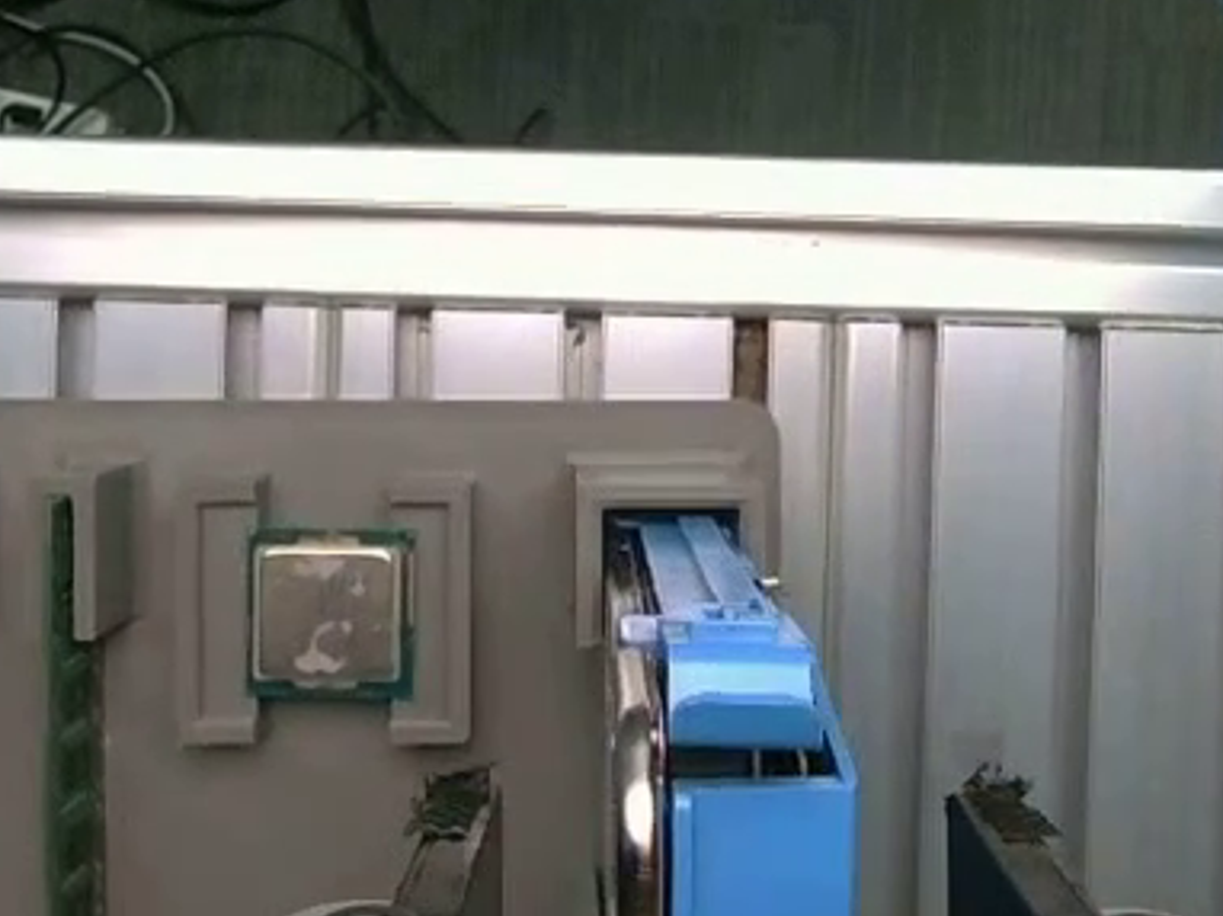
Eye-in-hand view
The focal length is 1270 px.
> By the rule that equal-sized things look smaller with distance, which of two equal-sized objects at these positions would seem largest, the disk or the processor chip at pixel (331, 616)?
the disk
> Claim one: the processor chip at pixel (331, 616) sits left of the disk. Claim two: the processor chip at pixel (331, 616) sits right of the disk. Which claim is false, the second claim or the first claim?
the second claim
> To move the view from the processor chip at pixel (331, 616) over to the disk, should the frame pan right or left?
right
> In 'the disk is ___ the camera than the grey fixture', which phrase, farther from or closer to, would make the sentence right?
closer to
